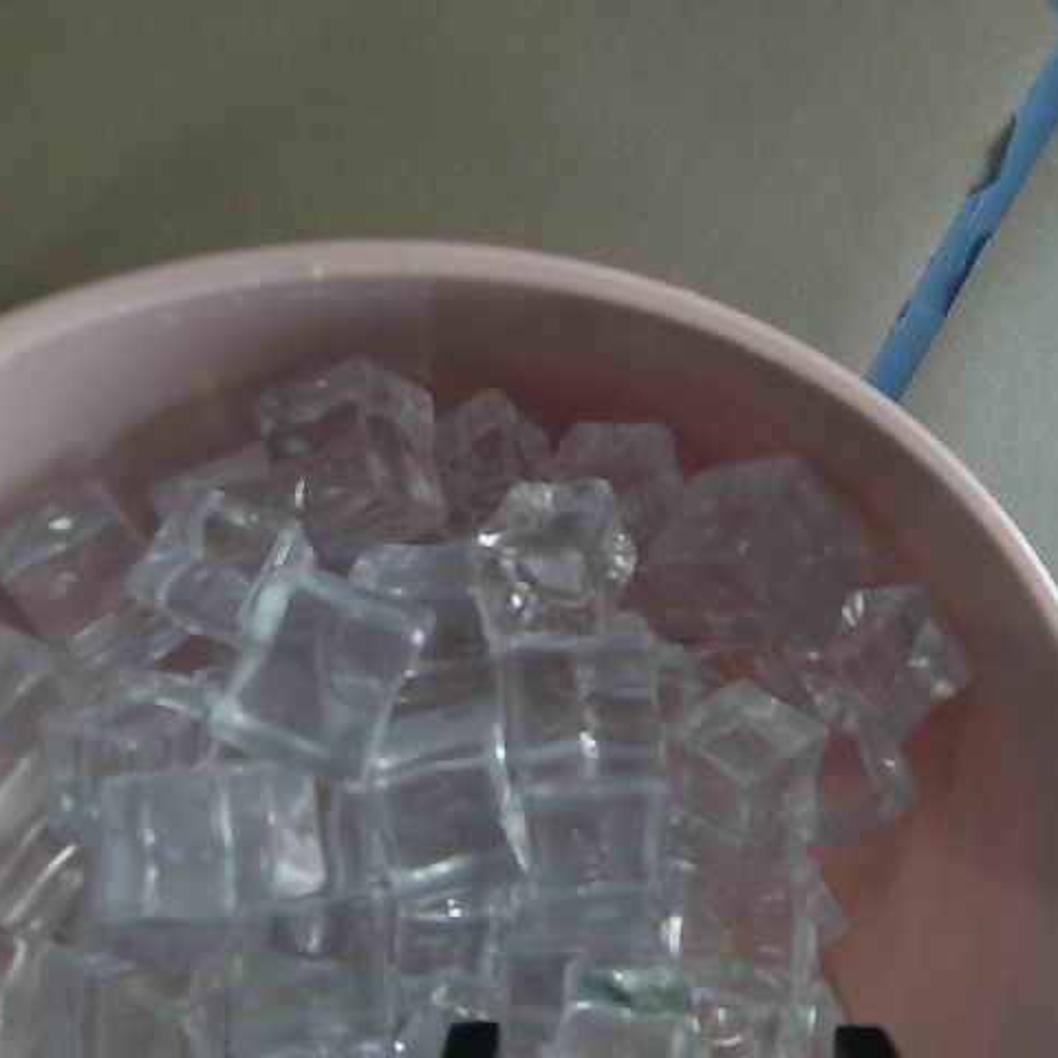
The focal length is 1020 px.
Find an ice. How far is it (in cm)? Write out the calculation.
Pixel: (329, 649)
Edges: (285, 760), (355, 587)
Size in pixels = √((355 − 285)² + (760 − 587)²) = 187 px
Actual size ≈ 2.8 cm
Distance = focal length × actual size ÷ size in pixels = 1020 × 2.8 ÷ 187 = 15.3 cm
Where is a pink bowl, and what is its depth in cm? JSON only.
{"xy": [990, 946], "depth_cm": 16.7}
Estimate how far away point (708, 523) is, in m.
0.16
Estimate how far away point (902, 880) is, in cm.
18.8
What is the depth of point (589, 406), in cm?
16.4
